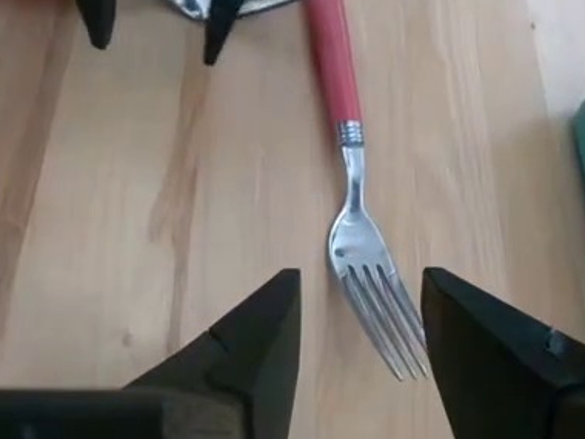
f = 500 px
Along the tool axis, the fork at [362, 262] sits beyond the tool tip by seven centimetres.
